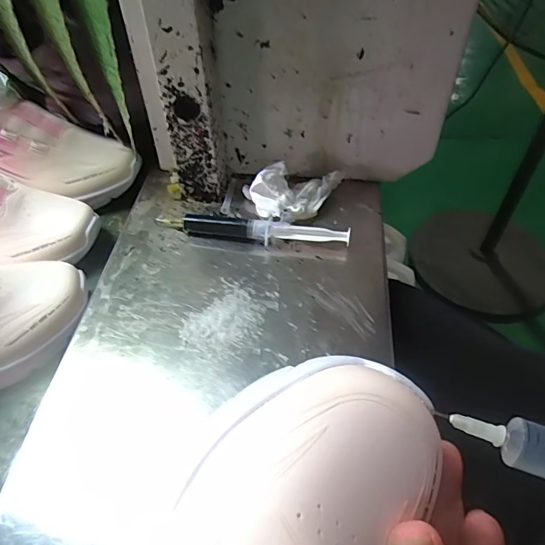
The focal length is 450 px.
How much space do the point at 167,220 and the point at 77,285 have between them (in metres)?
0.094

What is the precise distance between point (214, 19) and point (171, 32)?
0.046 m

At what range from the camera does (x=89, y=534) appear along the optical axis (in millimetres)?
249

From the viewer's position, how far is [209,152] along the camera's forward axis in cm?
39.0

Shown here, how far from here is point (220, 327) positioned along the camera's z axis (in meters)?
0.335

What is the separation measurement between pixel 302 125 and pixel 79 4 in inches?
7.96

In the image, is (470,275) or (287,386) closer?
(287,386)

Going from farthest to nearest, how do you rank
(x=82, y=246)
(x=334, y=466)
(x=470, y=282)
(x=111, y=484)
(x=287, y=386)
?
(x=470, y=282) → (x=82, y=246) → (x=111, y=484) → (x=287, y=386) → (x=334, y=466)

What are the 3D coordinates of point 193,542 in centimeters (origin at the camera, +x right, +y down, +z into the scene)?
(-2.4, 8.2, 13.6)

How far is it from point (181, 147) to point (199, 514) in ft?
1.018

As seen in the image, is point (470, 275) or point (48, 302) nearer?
point (48, 302)

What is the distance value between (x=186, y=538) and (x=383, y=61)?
34.7 cm

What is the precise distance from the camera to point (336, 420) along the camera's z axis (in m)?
0.149

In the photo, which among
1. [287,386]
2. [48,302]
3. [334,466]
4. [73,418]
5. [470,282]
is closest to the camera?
[334,466]

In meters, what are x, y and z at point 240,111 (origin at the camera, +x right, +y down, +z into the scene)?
(-0.028, -0.143, 0.399)

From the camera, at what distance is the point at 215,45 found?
35.6cm

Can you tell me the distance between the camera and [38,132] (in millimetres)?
422

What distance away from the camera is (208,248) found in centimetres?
39.7

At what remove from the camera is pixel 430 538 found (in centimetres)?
14.3

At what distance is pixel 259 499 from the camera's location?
0.138 meters

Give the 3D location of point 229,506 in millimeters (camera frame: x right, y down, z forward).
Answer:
(-13, 73, 140)

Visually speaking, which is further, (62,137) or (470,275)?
(470,275)

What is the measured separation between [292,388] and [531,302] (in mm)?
1204
